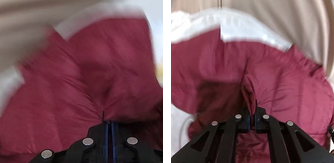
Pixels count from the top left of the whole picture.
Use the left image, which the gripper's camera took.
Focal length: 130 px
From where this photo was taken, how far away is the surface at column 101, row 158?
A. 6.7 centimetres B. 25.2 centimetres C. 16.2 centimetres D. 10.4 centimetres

A.

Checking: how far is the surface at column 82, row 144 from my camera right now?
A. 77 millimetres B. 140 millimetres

A.

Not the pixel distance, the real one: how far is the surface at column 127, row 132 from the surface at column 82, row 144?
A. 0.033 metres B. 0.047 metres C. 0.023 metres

A.

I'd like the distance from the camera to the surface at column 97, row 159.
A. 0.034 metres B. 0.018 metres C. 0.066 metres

C.

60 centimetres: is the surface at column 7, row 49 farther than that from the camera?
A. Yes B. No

B.

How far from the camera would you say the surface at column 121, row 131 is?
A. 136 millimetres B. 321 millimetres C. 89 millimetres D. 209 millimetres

C.

